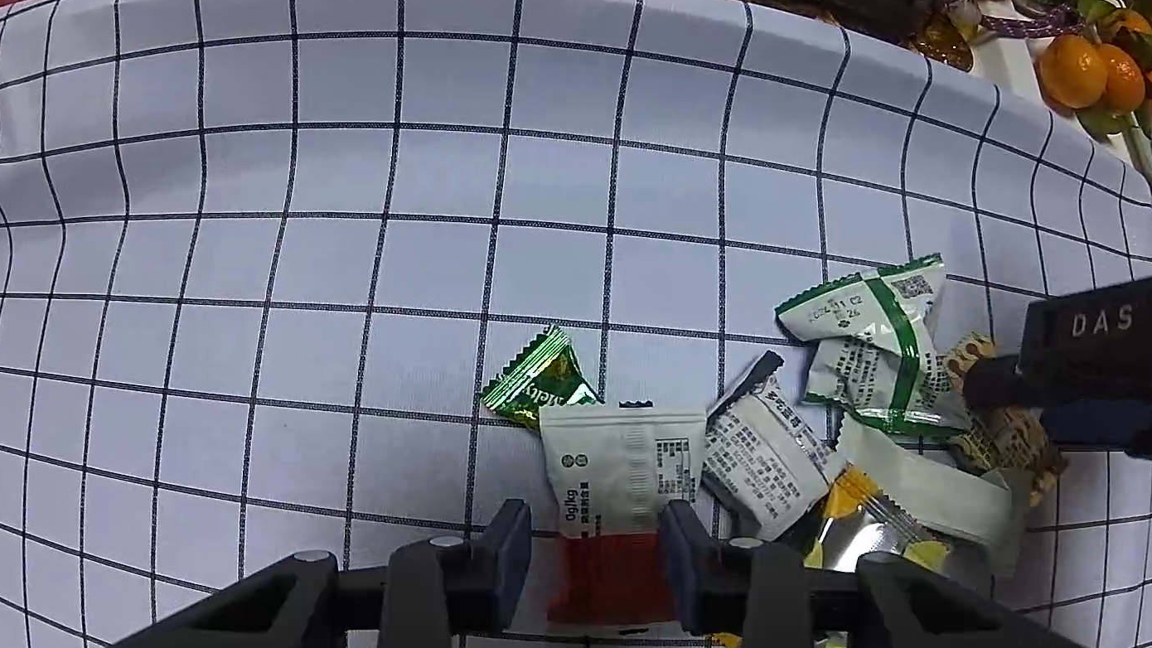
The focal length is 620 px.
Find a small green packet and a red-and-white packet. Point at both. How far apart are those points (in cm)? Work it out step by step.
Small green packet: at (539, 382), depth ≈ 19.2 cm
Red-and-white packet: at (622, 494), depth ≈ 17.6 cm
Offset across the image ≈ 4.1 cm
Depth offset = 19.2 - 17.6 = 1.6 cm
Distance = √(offset across the image² + depth offset²) = √(4.1² + 1.6²) = 4.4 cm
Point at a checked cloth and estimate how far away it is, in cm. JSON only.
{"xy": [345, 204], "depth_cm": 21.0}
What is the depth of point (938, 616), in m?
0.077
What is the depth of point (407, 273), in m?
0.208
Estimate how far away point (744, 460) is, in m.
0.181
